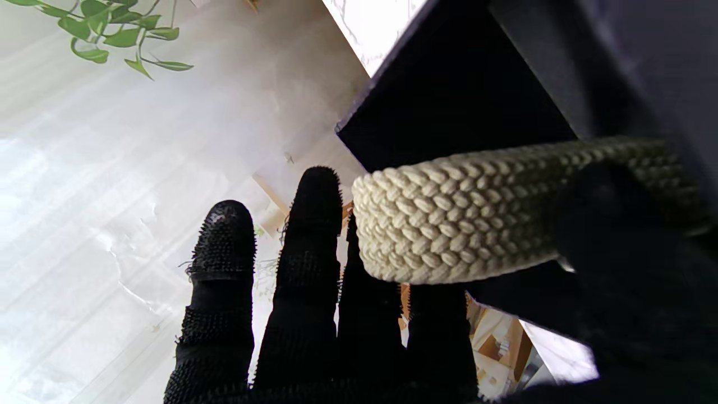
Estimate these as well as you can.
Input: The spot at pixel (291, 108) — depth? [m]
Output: 0.470 meters
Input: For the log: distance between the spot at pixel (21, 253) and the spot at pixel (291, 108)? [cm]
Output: 36.4 centimeters
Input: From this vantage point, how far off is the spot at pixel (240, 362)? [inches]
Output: 3.6 inches
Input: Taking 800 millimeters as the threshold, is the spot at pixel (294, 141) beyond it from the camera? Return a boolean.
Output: false
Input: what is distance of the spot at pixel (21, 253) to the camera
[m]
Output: 0.324 meters
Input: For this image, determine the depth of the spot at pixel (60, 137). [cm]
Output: 33.3 centimeters
